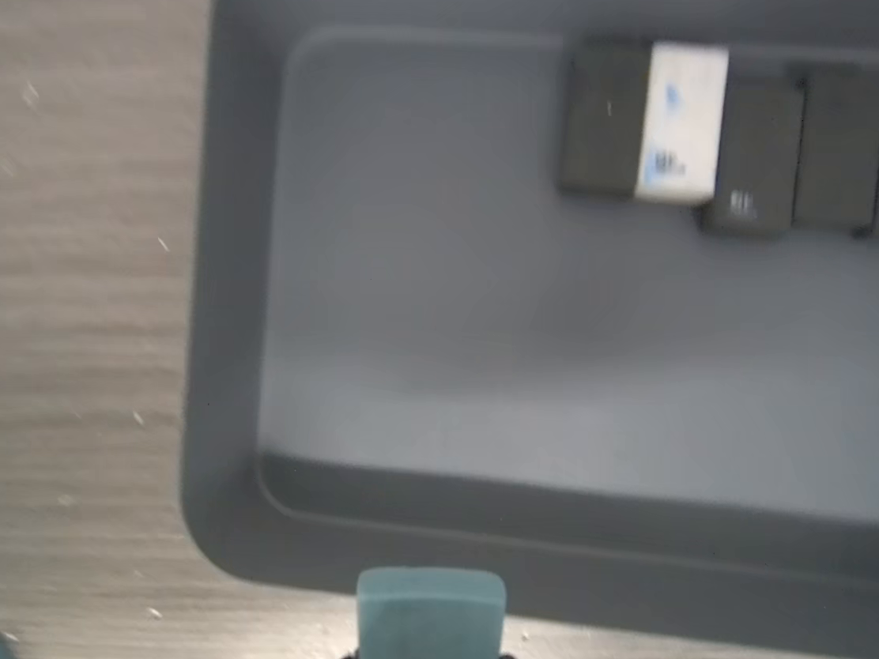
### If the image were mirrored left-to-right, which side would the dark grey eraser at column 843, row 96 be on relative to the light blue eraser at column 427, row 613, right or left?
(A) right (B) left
(B) left

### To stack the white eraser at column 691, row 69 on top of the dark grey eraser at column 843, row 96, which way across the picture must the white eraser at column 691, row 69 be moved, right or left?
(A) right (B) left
(A) right

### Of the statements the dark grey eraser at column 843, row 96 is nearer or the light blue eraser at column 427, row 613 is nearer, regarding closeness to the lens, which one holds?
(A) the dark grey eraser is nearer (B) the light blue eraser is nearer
(B) the light blue eraser is nearer

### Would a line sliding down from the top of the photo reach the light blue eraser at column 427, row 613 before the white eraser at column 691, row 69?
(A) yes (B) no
(B) no

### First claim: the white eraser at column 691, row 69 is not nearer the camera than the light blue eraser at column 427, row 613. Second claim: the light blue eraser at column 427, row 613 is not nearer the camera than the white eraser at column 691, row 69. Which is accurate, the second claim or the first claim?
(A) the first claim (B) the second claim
(A) the first claim

